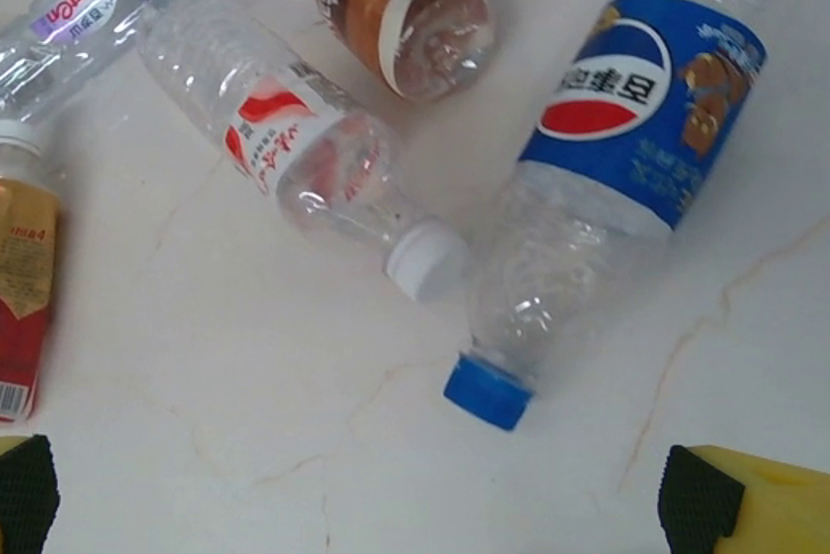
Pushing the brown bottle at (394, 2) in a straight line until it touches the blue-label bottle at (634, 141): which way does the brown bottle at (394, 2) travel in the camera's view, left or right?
right
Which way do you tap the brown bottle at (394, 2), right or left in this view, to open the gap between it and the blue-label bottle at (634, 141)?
left
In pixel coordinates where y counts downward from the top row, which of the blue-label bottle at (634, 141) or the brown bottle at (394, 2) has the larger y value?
the blue-label bottle
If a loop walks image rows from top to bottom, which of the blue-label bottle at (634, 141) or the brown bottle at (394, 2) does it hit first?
the brown bottle
